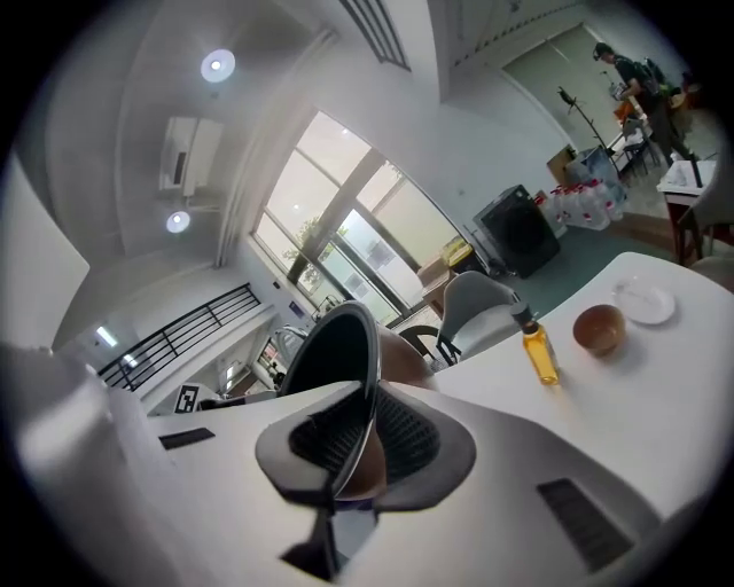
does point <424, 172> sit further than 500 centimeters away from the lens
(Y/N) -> N
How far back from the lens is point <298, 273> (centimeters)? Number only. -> 459.6
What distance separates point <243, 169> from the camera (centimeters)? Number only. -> 298.9
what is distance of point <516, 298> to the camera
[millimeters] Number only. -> 798
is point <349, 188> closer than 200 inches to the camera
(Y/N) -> Y
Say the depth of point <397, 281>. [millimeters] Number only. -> 3737
